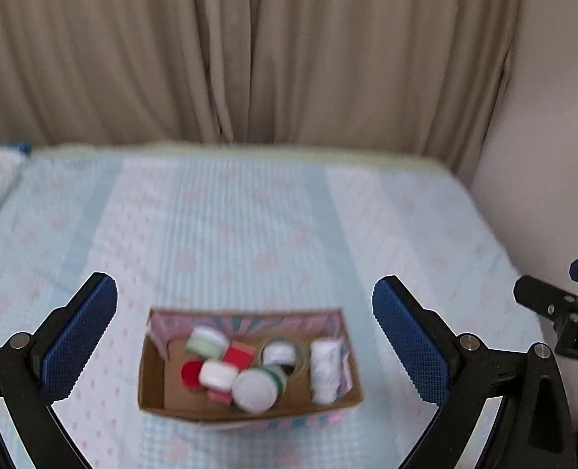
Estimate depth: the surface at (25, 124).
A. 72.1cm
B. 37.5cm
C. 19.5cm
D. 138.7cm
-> A. 72.1cm
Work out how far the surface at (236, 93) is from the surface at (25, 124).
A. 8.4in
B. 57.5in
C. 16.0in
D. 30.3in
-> D. 30.3in
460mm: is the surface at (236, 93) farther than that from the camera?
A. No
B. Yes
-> B. Yes
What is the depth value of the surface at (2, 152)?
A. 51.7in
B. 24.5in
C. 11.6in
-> B. 24.5in
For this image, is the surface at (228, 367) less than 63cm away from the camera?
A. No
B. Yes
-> B. Yes
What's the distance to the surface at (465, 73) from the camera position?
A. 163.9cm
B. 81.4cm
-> B. 81.4cm
